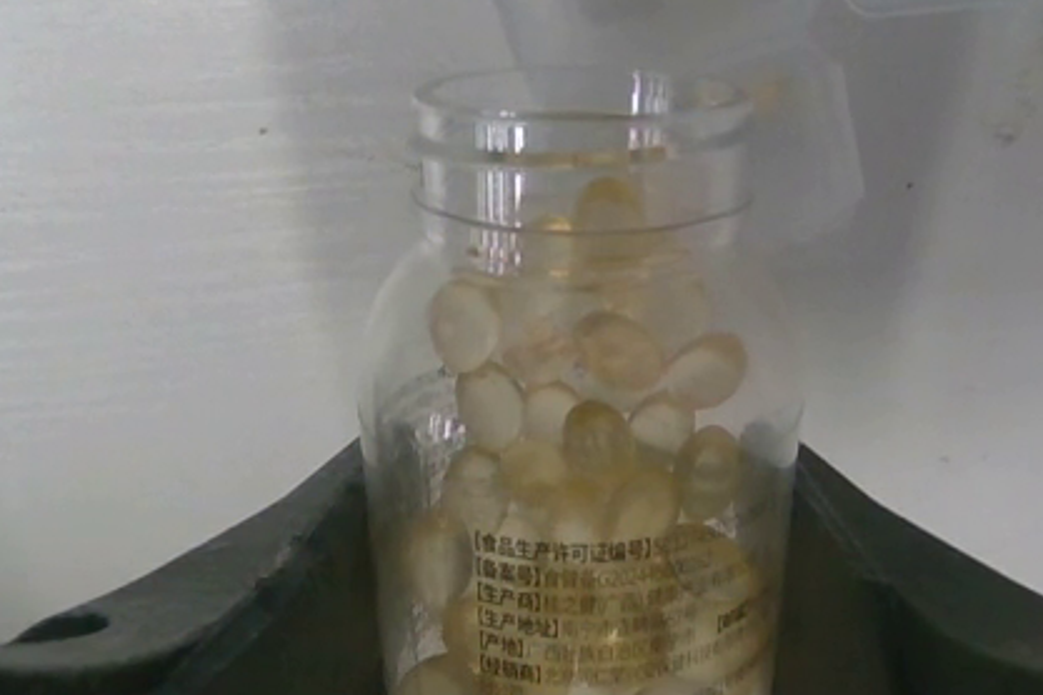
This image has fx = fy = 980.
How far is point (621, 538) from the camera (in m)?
0.101
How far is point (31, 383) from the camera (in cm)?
18.4
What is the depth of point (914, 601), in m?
0.080
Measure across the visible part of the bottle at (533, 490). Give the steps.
True size ≈ 4.9 cm
Edges: (368, 490), (789, 490)
Size in pixels = 789 - 368 = 421 px
